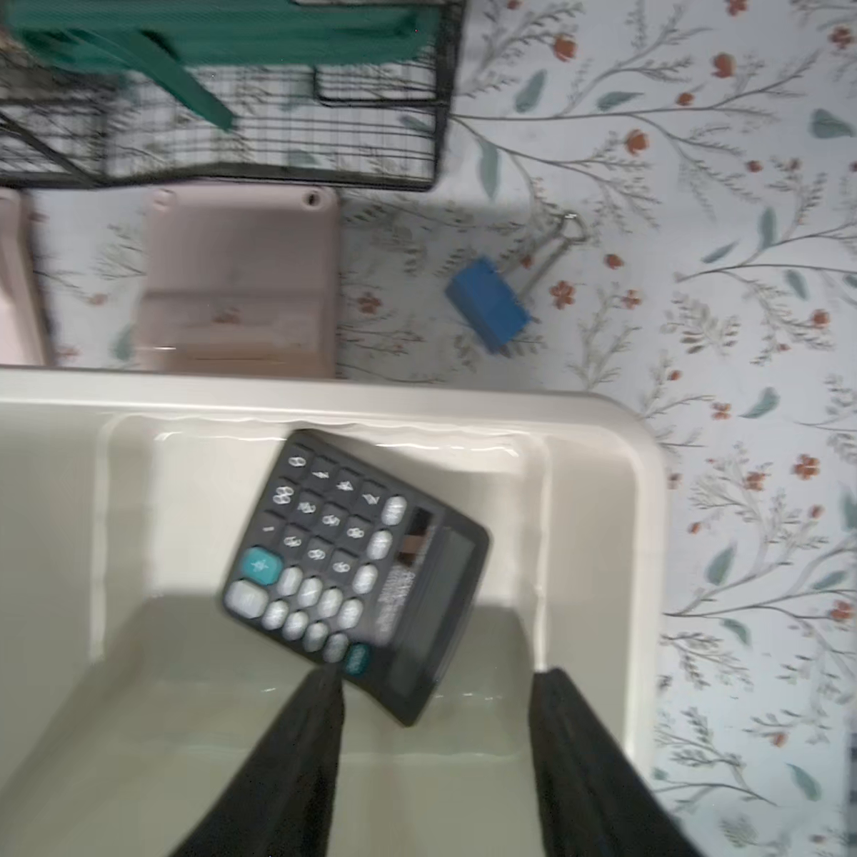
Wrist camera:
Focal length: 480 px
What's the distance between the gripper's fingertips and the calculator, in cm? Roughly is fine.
20

